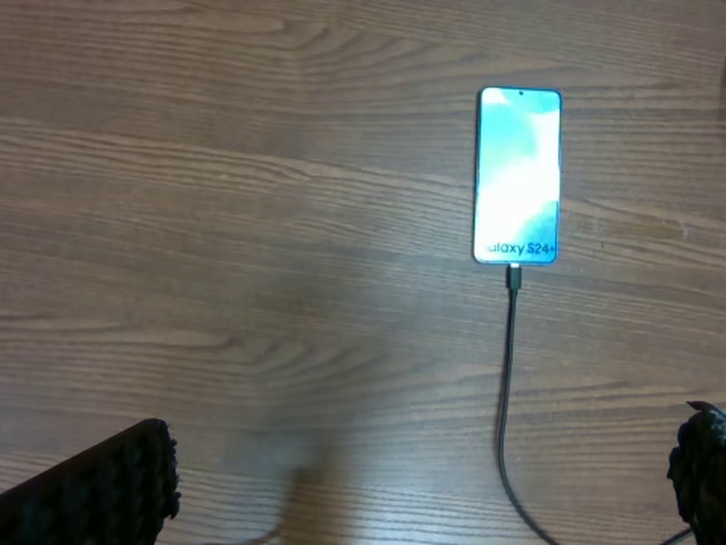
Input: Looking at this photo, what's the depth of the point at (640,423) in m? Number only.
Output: 0.432
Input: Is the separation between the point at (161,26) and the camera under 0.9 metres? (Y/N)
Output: Y
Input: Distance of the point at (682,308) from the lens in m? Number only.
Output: 0.431
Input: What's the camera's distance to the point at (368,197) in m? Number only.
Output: 0.441
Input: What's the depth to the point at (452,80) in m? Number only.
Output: 0.439
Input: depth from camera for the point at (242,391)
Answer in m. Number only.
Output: 0.445
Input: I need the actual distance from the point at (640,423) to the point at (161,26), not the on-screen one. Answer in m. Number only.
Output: 0.563
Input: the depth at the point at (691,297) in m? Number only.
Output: 0.431
